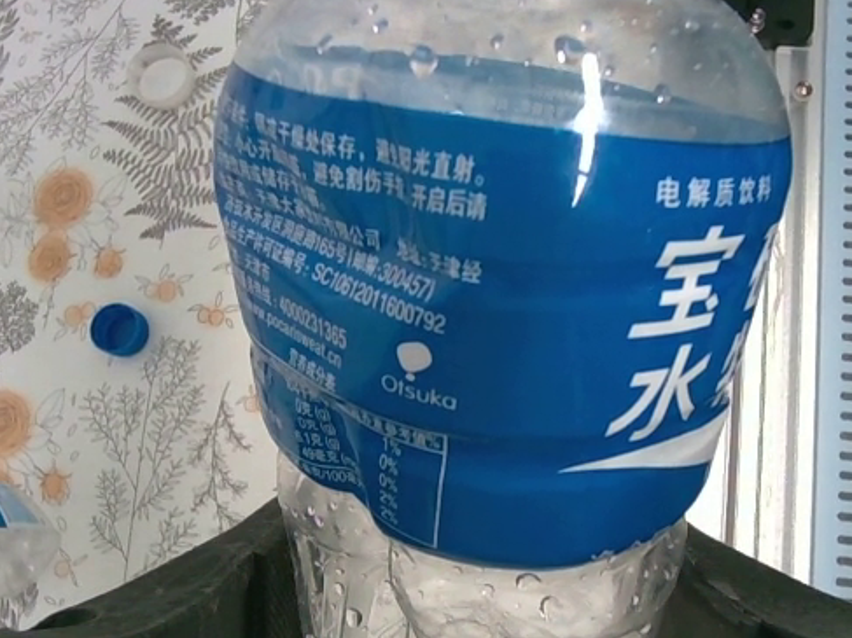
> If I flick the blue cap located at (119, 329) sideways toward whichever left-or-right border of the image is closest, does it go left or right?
left
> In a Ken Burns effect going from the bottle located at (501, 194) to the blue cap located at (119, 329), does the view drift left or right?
left
